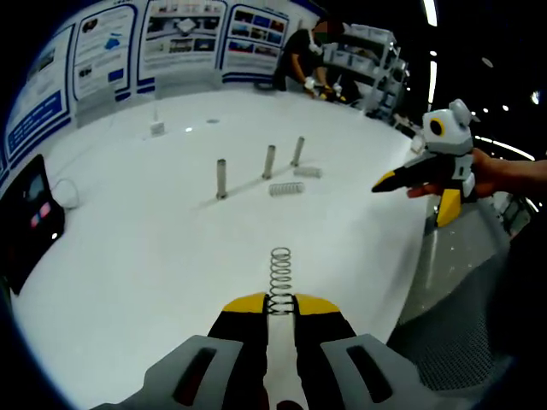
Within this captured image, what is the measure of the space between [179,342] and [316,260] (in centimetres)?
16.9

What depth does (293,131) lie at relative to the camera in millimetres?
500

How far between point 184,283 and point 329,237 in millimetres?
182

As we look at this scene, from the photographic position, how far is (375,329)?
143 millimetres

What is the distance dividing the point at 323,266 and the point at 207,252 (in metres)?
0.131

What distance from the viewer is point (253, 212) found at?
23.7 centimetres

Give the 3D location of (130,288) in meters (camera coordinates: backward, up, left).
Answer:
(-0.127, -0.081, 0.150)

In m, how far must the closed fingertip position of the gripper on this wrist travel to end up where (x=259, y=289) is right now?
0.056

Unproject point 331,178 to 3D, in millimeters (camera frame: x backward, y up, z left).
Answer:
(-337, 58, -106)

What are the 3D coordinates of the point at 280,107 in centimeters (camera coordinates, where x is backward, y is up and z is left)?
(-72.9, 46.1, -2.0)

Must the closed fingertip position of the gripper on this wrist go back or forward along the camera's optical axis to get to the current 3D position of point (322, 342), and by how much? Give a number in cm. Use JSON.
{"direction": "back", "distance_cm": 6.2}

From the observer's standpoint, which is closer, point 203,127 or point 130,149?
point 130,149

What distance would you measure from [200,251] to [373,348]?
0.593 feet

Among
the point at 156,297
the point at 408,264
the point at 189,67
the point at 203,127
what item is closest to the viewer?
the point at 156,297

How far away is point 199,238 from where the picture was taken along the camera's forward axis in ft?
0.631

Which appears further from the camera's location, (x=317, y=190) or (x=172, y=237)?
(x=317, y=190)

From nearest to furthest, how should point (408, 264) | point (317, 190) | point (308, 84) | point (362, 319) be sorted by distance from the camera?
1. point (362, 319)
2. point (408, 264)
3. point (317, 190)
4. point (308, 84)

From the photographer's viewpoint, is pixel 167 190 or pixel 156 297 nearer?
pixel 156 297

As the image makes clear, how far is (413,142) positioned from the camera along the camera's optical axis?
815mm

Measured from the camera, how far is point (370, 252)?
22.2 centimetres

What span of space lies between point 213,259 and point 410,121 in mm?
6353

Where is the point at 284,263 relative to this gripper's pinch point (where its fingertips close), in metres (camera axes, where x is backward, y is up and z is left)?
(-0.076, -0.001, -0.005)

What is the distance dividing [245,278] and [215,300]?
0.038 m

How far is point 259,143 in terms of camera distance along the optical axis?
0.396 metres

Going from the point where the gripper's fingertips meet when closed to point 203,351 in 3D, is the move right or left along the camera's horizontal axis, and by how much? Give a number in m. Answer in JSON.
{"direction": "left", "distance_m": 0.030}

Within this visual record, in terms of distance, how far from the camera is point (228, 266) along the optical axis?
0.579ft

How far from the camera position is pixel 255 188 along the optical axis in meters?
0.275
